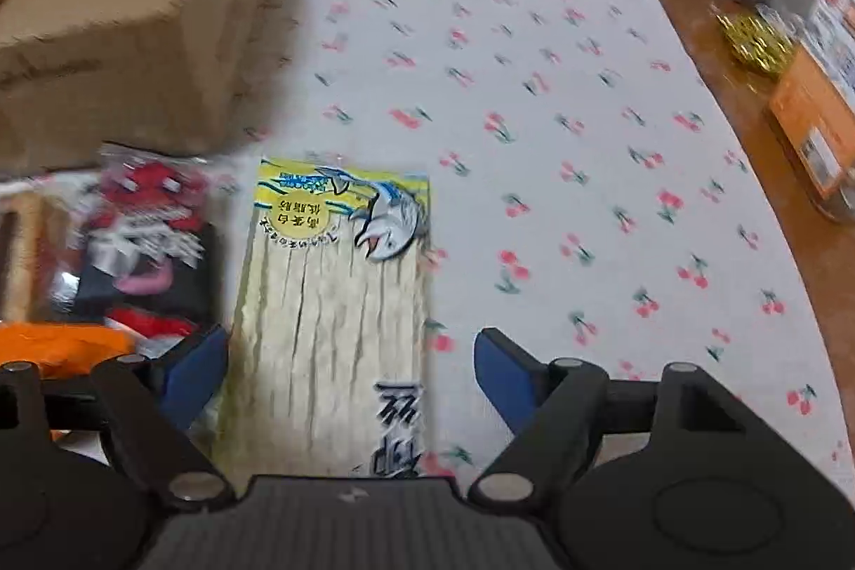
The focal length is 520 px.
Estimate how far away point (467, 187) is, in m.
0.212
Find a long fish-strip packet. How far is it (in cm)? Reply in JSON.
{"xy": [336, 295], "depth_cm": 18.5}
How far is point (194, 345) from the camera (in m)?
0.123
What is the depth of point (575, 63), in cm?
25.9
